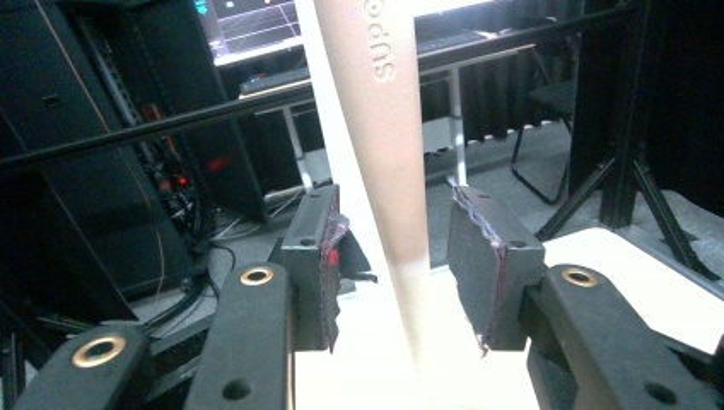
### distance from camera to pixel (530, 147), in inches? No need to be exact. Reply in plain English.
The distance between the lens and pixel (530, 147) is 88 in.

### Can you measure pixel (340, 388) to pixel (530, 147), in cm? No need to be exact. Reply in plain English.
Pixel (340, 388) and pixel (530, 147) are 215 cm apart.

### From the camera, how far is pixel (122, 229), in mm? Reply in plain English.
Pixel (122, 229) is at a depth of 1414 mm.

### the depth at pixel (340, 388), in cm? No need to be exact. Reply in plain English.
The camera sees pixel (340, 388) at a depth of 42 cm.

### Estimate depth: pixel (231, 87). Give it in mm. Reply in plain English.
From where the picture was taken, pixel (231, 87) is about 1525 mm away.

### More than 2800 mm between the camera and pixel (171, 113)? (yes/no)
no

